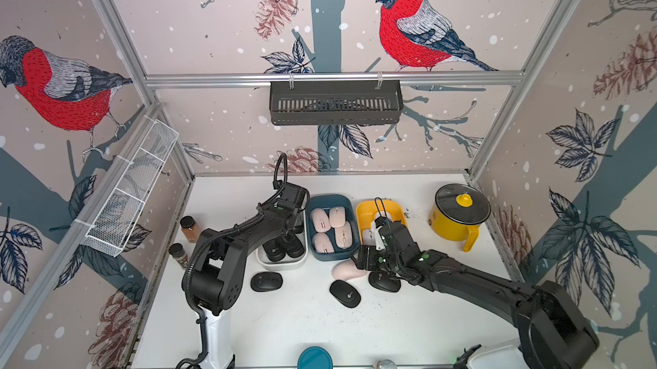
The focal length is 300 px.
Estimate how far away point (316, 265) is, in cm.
96.6
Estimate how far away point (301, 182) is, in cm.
127.1
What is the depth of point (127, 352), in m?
0.854
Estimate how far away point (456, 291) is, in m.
0.572
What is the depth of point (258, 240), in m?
0.625
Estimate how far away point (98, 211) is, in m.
0.690
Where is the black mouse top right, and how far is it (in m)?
(380, 279), 0.904 m
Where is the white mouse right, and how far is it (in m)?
(368, 234), 1.014 m
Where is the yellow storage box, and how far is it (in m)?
(395, 211), 1.042 m
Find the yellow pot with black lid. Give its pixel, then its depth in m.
(458, 212), 0.955 m
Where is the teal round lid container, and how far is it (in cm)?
(315, 363), 71.5 cm
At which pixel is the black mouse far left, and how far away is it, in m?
(260, 281), 0.904 m
